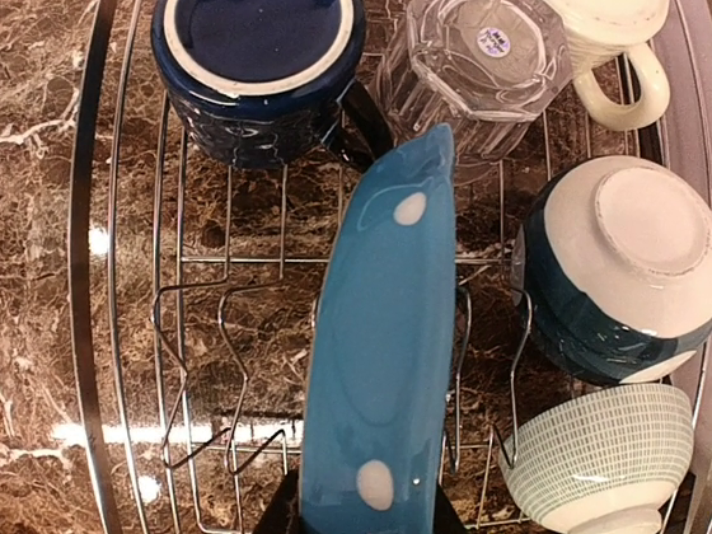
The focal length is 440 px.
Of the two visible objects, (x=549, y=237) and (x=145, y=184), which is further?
(x=145, y=184)

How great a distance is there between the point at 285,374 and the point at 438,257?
0.657ft

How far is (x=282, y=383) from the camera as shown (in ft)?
0.83

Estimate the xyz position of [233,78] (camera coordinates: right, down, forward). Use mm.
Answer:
(-42, -64, 135)

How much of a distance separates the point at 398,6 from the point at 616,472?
0.29m

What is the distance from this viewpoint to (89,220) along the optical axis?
24.3 cm

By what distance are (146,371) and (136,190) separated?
0.11 meters

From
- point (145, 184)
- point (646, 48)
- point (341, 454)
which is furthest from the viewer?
point (145, 184)

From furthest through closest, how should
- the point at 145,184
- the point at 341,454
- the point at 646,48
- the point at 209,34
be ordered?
the point at 145,184
the point at 646,48
the point at 209,34
the point at 341,454

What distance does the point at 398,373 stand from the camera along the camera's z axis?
0.07 metres

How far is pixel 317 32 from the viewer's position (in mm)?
141

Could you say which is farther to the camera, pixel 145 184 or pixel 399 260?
pixel 145 184

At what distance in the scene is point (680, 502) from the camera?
27.4 cm

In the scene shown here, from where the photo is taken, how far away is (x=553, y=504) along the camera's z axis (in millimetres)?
166

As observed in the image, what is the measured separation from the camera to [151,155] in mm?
244

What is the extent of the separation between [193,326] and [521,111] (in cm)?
21.1

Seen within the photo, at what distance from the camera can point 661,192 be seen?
0.15 m

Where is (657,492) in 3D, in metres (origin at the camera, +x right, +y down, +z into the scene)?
(0.140, 0.104, 0.149)

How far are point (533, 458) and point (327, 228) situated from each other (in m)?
0.17

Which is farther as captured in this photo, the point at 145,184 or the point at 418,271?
the point at 145,184

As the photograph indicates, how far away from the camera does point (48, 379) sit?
24.4 centimetres

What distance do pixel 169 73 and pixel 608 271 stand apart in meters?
0.18

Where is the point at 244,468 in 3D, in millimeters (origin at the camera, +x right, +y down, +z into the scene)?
(-72, 129, 254)
